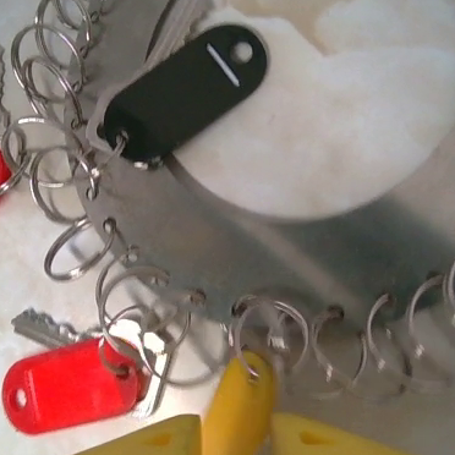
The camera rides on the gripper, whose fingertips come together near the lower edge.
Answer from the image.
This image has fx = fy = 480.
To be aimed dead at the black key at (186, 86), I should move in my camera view up.
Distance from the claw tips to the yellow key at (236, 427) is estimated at 0.6 inches.
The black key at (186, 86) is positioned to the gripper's left.
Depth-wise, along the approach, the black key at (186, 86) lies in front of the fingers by 2.7 inches.
